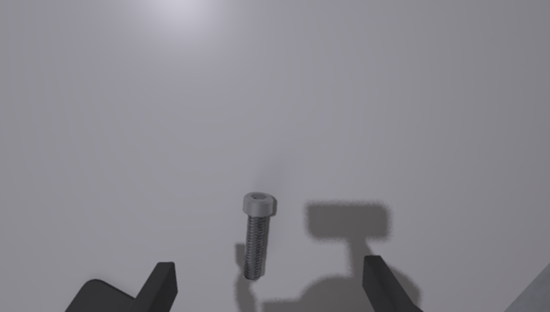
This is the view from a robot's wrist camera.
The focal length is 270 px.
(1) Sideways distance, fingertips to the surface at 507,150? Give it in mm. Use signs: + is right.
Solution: +214
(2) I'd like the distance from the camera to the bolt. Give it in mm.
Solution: 225
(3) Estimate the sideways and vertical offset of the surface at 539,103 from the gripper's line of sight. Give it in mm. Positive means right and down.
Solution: +236, -78
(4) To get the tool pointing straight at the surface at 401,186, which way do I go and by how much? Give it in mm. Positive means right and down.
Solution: +119, -5
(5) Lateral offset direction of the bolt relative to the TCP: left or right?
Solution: left
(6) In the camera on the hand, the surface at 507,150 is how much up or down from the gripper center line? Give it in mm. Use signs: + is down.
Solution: -36
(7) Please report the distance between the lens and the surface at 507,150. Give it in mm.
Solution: 246
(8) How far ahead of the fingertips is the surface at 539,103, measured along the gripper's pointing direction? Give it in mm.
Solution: 116
